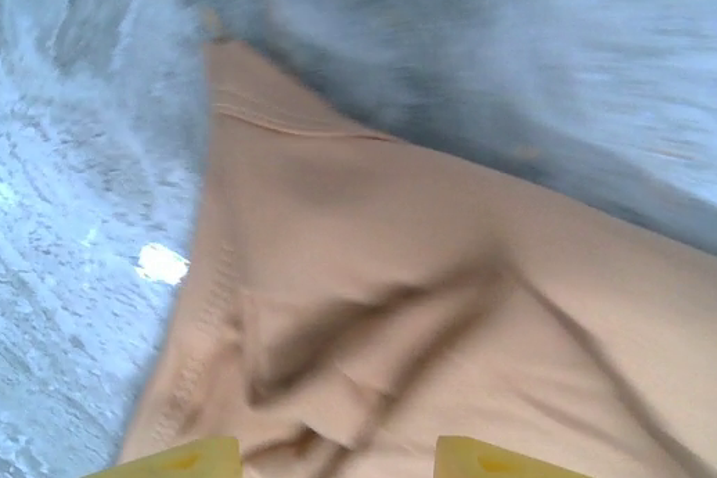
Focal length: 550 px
Euclidean distance to the tan-orange shirt at (433, 290) from fingertips	2.0 in
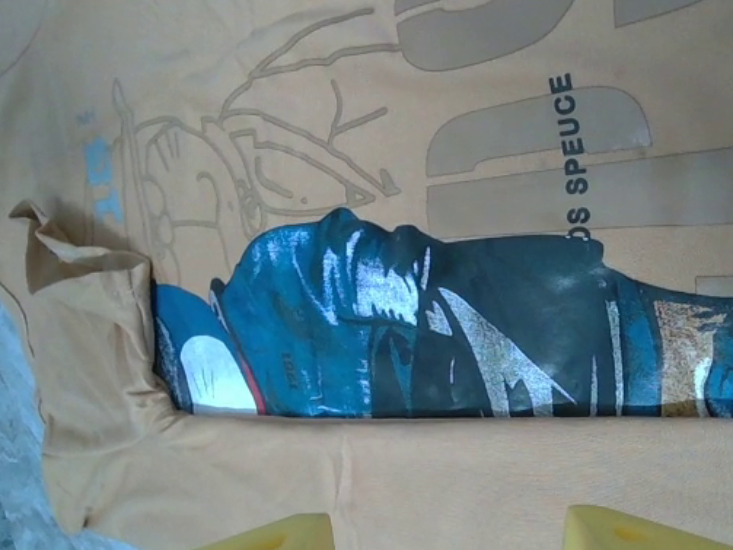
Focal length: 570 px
Euclidean distance to the folded tan cloth at (456, 464) from fingertips	4.2 in
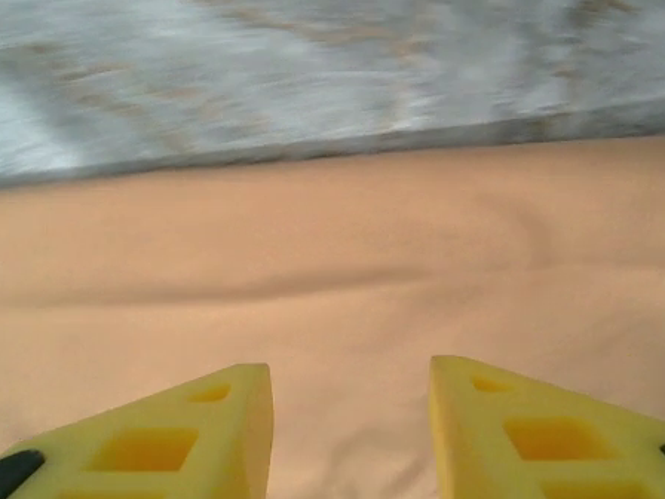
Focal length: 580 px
Euclidean distance to the cloth at (312, 256) from fingertips	2.9 in
